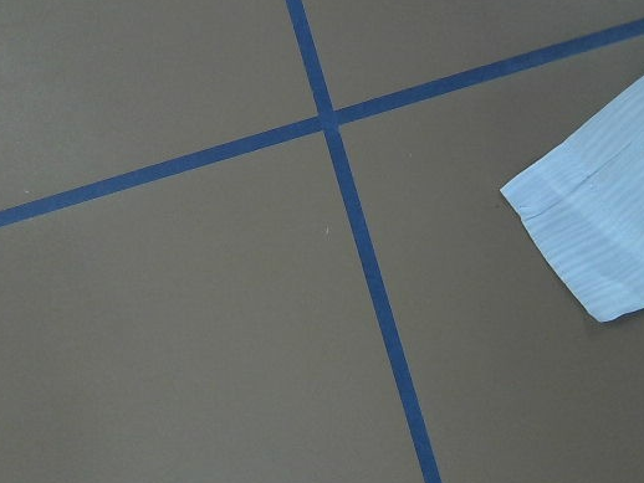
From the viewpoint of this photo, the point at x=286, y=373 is 36.6 centimetres away.
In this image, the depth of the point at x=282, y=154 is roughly 36.8 centimetres.
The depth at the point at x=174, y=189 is 37.5 centimetres.
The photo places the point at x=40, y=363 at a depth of 38.2 centimetres.
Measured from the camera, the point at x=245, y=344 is 36.9 centimetres away.
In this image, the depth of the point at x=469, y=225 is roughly 35.6 centimetres.
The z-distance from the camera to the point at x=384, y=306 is 36.1 centimetres.
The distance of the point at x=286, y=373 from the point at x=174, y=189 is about 13.7 centimetres.
